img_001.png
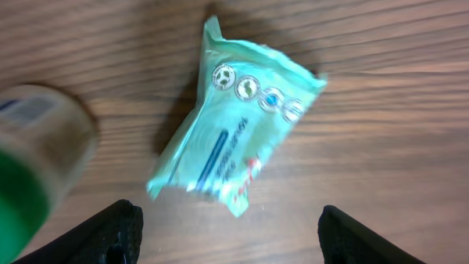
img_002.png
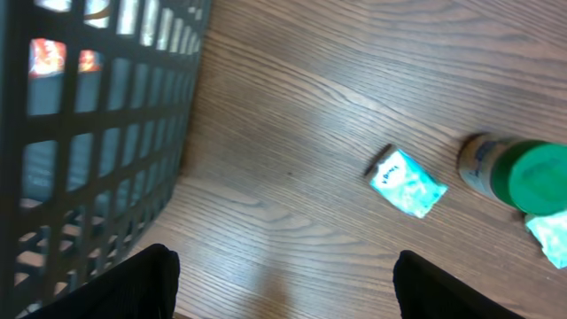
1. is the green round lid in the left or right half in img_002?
Right
